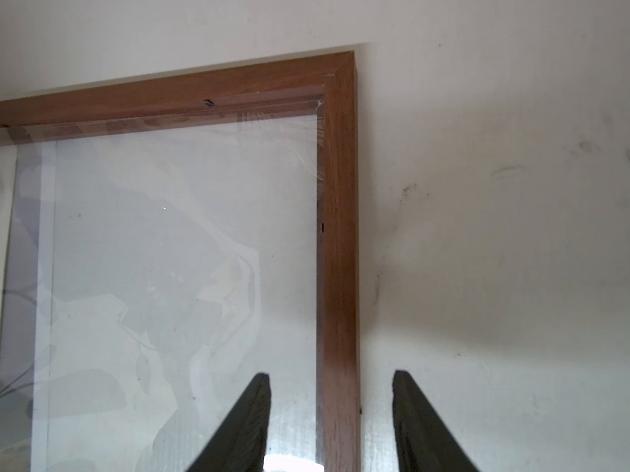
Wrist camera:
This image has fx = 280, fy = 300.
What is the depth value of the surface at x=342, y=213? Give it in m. Roughly 0.132 m from the viewpoint.
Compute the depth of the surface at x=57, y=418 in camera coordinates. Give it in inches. The depth is 7.1 in.
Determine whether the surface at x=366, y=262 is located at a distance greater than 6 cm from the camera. yes
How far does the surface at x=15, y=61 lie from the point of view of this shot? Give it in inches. I'd say 8.5 in.
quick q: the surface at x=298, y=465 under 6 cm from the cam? no
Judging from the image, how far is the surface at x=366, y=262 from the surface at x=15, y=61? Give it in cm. 28.7 cm or so.
